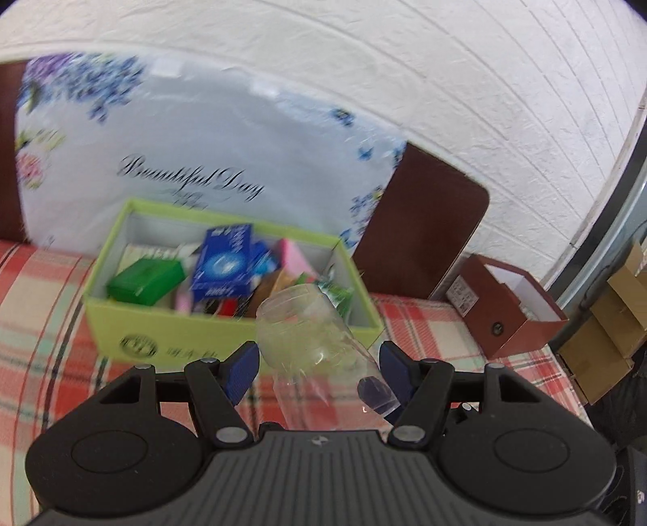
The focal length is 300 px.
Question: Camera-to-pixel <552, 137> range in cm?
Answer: About 40.5 centimeters.

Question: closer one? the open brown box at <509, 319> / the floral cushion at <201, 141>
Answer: The floral cushion.

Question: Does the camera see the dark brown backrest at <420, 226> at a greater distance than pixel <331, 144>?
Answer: Yes.

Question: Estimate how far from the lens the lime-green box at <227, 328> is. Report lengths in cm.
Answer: About 23.4 centimeters.

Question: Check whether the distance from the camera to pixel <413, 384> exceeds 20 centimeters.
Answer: No.

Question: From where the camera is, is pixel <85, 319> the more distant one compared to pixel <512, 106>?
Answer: No.

